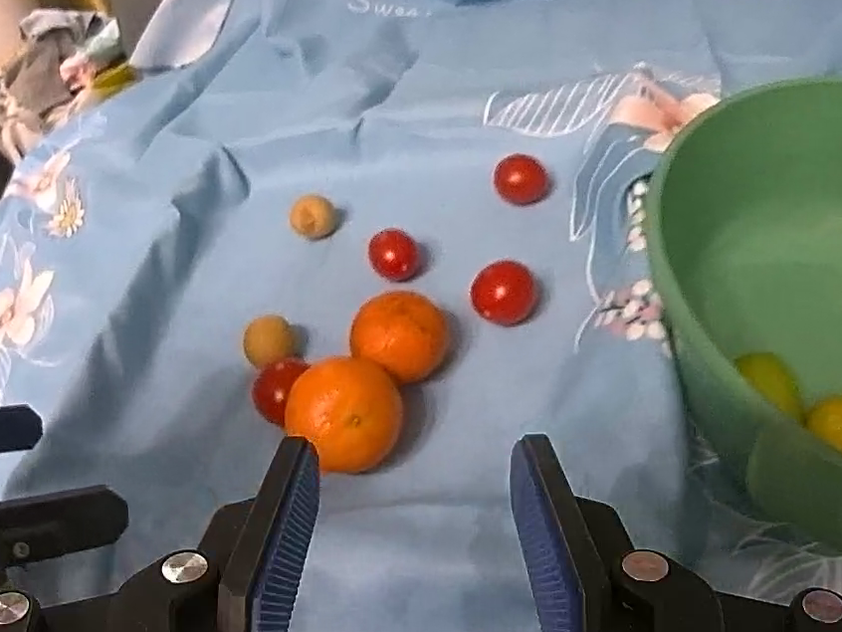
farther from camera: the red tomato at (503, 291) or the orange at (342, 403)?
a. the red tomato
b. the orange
a

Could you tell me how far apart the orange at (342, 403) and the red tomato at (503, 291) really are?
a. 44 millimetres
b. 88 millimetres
b

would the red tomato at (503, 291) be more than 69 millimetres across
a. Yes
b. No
b

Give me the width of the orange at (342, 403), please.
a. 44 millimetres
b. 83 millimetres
a

